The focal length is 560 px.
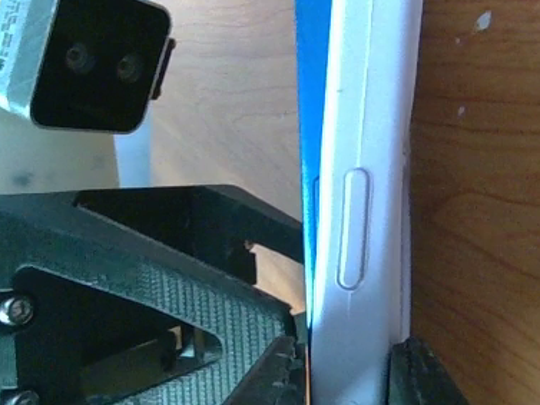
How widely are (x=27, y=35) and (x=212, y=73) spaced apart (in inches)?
7.26

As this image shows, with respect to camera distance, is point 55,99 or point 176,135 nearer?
point 55,99

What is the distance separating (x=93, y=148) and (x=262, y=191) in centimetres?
9.0

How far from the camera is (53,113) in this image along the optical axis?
0.530ft

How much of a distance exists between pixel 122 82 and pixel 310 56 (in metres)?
0.097

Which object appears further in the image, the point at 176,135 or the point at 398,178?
the point at 176,135

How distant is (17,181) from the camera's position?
0.181 meters

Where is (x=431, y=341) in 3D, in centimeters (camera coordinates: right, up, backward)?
(4.3, -3.7, -14.8)

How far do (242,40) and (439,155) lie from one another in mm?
165

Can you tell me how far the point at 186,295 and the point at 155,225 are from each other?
0.071 meters

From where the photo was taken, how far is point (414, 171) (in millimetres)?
149

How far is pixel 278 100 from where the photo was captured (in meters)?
0.240

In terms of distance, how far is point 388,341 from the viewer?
0.087 meters

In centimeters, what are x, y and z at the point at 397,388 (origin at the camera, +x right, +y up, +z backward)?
(1.8, -2.6, -8.0)

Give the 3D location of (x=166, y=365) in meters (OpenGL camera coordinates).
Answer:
(-0.031, -0.050, -0.181)

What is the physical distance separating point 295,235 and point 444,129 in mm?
61

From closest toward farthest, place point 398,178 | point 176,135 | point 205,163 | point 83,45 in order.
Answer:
point 398,178 < point 83,45 < point 205,163 < point 176,135

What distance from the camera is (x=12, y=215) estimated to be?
13.0 cm

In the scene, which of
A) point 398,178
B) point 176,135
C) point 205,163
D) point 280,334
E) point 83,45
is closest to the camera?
point 398,178

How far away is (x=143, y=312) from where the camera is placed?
0.172m

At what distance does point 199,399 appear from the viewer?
0.389 ft

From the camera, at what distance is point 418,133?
14.5 cm

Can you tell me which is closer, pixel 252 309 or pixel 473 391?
pixel 252 309
